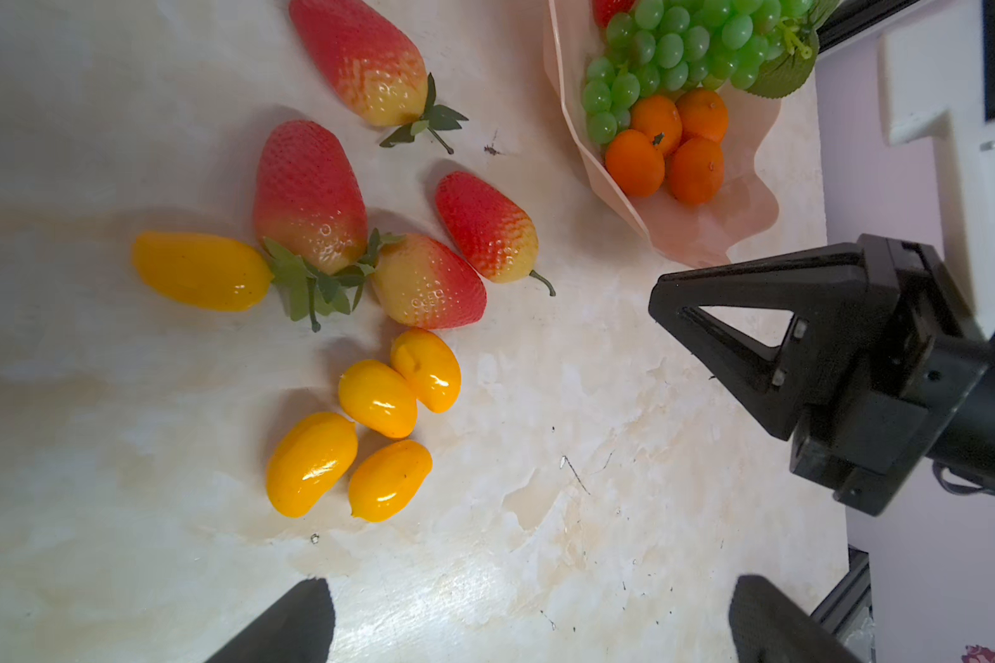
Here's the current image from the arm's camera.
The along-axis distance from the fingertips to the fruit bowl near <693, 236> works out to 25.0 centimeters.
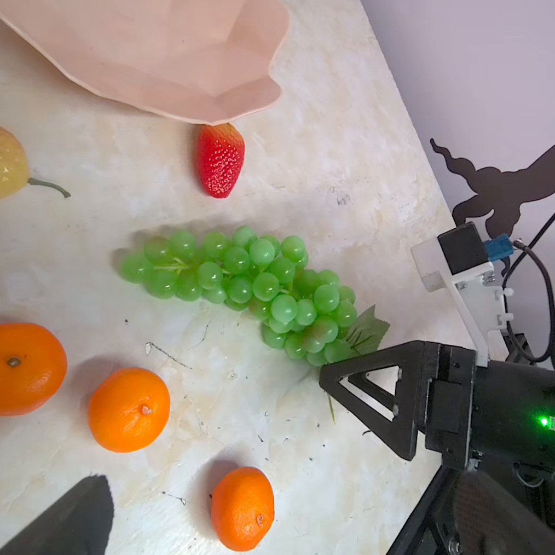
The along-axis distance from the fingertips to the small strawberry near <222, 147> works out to 24.1 centimeters.
